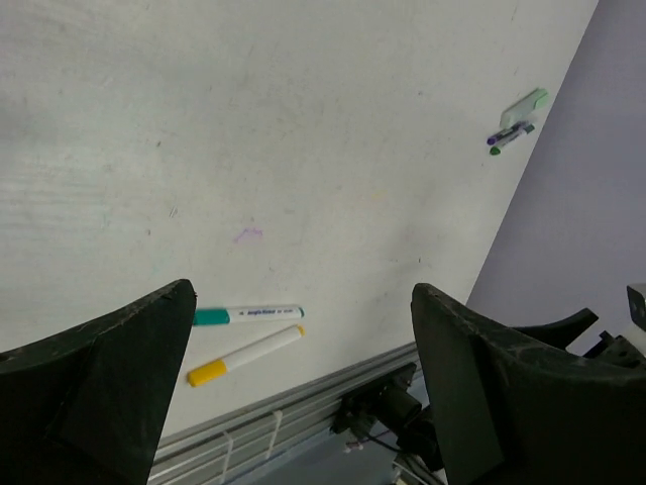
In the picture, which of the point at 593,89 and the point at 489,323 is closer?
the point at 489,323

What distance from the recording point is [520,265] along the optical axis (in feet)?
2.47

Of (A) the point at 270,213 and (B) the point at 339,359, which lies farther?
(B) the point at 339,359

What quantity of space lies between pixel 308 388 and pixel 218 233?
0.894 ft

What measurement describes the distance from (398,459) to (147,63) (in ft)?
1.98

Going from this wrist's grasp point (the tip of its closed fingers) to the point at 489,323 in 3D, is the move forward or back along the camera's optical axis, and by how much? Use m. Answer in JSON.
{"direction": "back", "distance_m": 0.049}

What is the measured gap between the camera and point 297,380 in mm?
452

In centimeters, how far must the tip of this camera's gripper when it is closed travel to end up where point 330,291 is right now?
27.6

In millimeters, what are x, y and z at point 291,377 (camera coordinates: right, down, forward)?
(-27, 145, 439)

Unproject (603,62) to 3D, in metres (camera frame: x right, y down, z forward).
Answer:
(0.480, -0.307, 0.654)

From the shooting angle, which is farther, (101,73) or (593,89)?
(593,89)

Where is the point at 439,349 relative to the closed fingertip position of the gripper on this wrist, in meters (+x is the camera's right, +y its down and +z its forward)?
(0.042, 0.013, -0.034)

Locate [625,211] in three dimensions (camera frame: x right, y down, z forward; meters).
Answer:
(0.508, -0.057, 0.643)

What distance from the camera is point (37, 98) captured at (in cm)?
18.2

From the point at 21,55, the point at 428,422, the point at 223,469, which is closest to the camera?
the point at 21,55

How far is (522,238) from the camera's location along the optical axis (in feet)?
2.46

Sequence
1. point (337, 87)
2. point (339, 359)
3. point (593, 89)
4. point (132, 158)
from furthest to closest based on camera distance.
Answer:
point (593, 89) > point (339, 359) > point (337, 87) > point (132, 158)

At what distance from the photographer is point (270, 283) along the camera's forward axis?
1.145 feet

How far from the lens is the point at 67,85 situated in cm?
18.8

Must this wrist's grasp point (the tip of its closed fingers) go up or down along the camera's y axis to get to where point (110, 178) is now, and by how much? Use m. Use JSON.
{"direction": "up", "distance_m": 0.055}

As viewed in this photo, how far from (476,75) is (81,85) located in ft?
1.36

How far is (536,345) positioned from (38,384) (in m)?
0.10

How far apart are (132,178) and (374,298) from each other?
34.3 centimetres

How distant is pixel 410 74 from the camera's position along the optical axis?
36.6 cm

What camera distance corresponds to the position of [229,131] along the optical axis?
259 mm

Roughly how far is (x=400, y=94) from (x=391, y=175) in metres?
0.08

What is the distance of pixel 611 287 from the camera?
0.66 m
